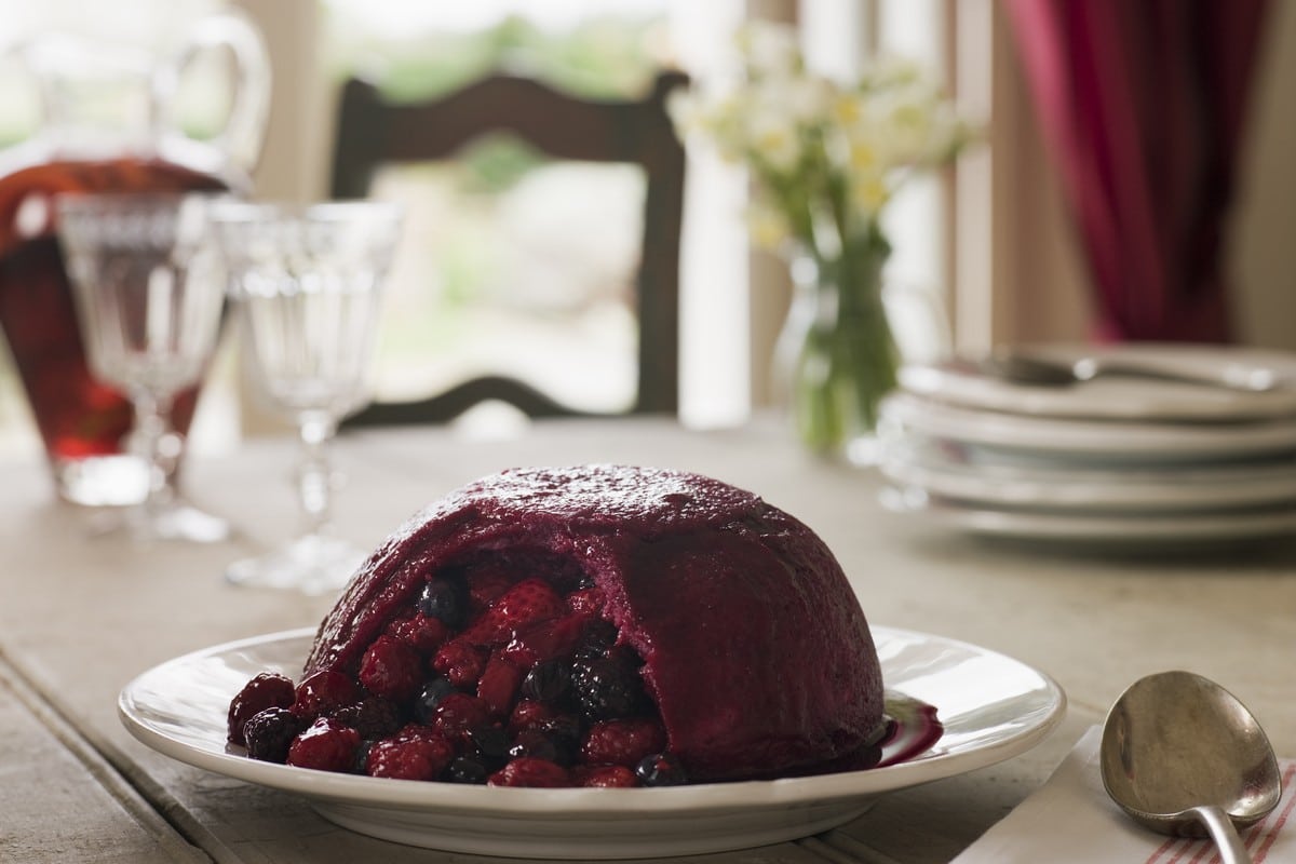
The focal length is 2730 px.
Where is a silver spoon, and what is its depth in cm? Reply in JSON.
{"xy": [1116, 365], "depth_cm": 123.3}
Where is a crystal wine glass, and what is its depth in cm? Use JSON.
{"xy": [306, 349], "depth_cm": 115.3}
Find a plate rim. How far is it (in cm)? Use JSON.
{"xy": [577, 794], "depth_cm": 70.5}
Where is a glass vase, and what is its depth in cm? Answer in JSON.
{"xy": [837, 348], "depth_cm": 144.2}
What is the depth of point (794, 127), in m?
1.399
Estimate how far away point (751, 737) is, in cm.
76.5
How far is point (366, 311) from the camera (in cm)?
116.6
